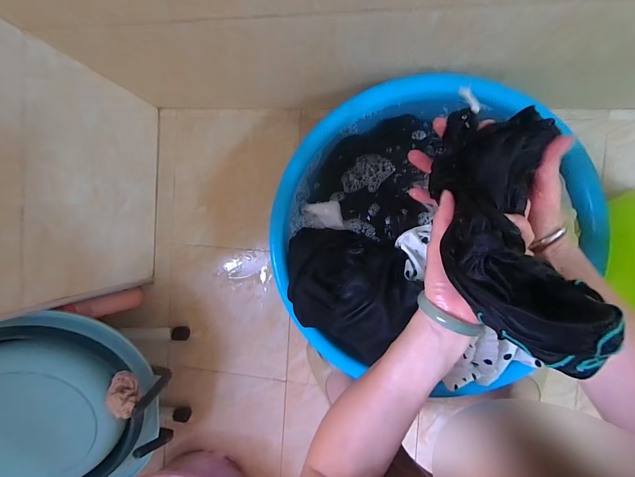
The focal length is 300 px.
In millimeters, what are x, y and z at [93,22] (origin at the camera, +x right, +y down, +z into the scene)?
(-296, -285, 392)

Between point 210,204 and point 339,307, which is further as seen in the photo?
point 210,204

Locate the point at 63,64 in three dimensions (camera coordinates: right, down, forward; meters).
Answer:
(-0.415, -0.284, 0.484)

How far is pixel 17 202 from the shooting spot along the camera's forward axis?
1.396ft

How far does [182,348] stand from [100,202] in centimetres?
36.7

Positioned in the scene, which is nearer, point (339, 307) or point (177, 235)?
point (339, 307)

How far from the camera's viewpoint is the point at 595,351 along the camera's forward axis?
20.9 cm

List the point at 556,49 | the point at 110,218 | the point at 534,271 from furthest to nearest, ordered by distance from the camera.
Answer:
the point at 110,218 → the point at 556,49 → the point at 534,271

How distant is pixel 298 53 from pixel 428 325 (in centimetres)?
41.3

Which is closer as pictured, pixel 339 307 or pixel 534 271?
pixel 534 271

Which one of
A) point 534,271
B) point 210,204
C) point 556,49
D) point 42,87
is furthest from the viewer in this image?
point 210,204

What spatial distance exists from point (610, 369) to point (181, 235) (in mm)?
749

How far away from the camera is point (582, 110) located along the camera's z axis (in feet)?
1.844

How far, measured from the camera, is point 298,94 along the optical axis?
0.566 m

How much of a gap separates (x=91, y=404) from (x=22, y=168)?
39.5 centimetres

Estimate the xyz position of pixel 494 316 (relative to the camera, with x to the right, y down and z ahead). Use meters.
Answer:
(0.139, 0.062, 0.234)

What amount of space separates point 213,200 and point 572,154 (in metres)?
0.664

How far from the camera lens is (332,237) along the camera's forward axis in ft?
1.556

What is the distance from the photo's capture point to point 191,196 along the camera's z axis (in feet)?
2.299

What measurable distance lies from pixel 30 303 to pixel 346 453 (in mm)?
493

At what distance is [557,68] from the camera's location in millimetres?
429

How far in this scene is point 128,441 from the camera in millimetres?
543

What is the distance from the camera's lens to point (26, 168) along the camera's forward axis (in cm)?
43.8
